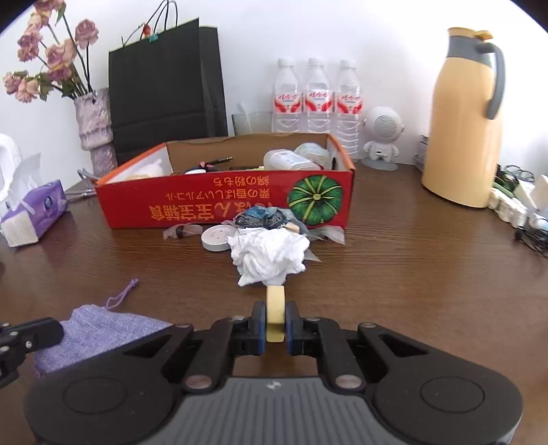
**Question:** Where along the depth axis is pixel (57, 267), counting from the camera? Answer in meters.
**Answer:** 0.242 m

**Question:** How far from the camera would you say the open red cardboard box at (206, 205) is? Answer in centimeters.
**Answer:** 27.8 cm

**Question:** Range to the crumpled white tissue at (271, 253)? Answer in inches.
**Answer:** 7.8 in

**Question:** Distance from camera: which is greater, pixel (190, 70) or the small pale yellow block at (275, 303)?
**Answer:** pixel (190, 70)

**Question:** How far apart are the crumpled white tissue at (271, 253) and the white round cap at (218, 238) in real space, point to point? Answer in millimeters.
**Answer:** 85 mm

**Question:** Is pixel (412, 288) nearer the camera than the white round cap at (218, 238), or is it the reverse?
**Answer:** pixel (412, 288)

